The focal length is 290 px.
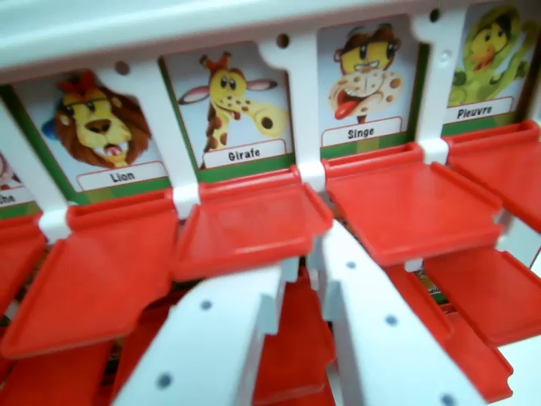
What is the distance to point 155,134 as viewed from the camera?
2.50 inches

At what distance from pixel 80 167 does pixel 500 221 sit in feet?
0.41

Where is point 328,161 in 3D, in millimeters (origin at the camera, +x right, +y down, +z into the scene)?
(14, -8, 73)

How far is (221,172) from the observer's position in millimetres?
77

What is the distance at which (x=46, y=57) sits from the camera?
4.9cm

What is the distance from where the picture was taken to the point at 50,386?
77 millimetres

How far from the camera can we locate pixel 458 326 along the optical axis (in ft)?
0.37

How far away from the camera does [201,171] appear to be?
0.249ft

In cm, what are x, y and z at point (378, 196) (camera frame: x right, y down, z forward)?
(2.3, 0.0, 6.4)

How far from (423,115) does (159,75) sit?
0.06 meters

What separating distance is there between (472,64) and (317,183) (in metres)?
0.05

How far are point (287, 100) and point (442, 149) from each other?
0.131 ft

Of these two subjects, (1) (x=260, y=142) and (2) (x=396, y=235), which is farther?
(1) (x=260, y=142)

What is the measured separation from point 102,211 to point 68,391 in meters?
0.05

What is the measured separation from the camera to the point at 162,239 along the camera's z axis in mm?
63

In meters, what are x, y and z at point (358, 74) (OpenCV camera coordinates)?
(0.020, -0.028, 0.068)

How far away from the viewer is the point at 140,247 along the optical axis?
0.06m

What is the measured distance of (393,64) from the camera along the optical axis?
6.8 centimetres
